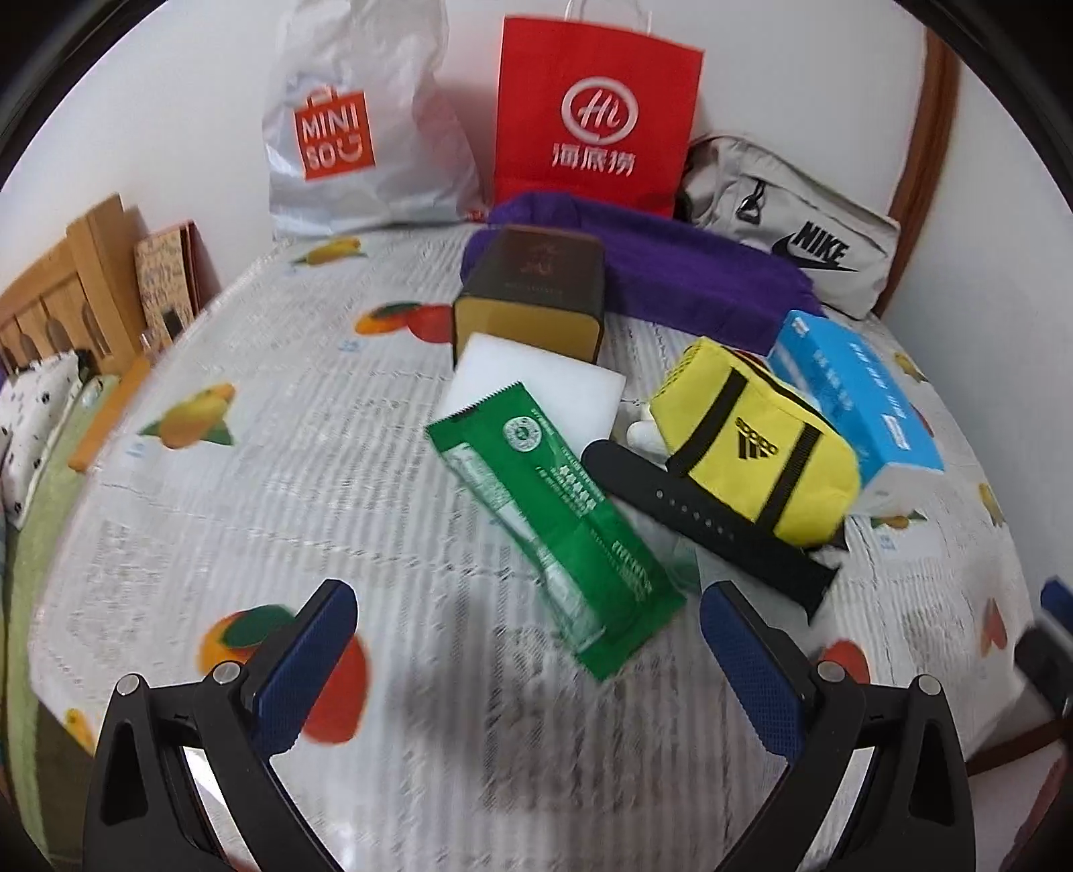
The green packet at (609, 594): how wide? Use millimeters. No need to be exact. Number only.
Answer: 42
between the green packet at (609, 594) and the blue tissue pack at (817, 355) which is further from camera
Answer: blue tissue pack
